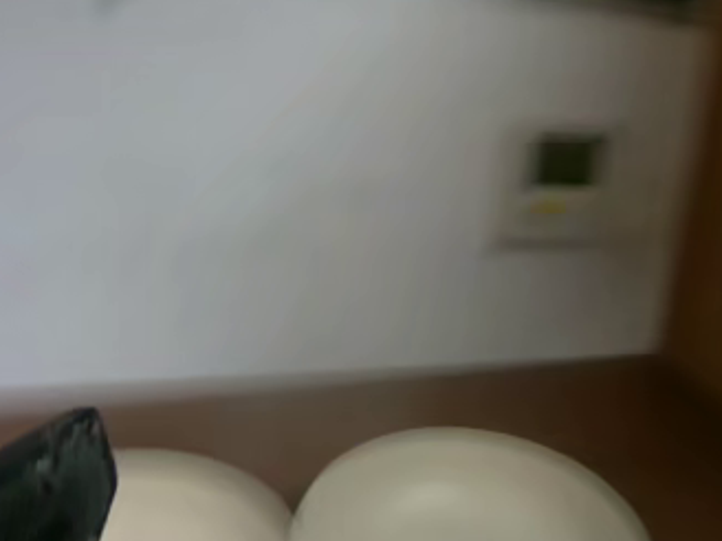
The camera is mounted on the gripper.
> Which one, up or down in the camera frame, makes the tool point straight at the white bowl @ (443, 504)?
down
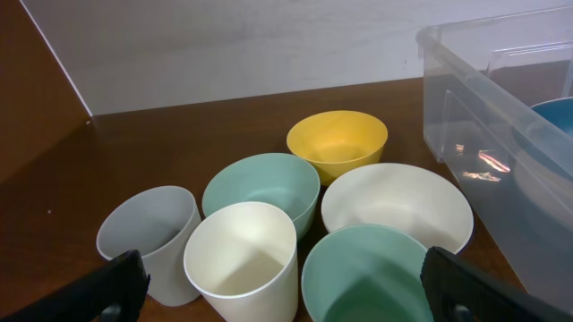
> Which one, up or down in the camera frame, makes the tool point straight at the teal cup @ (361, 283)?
down
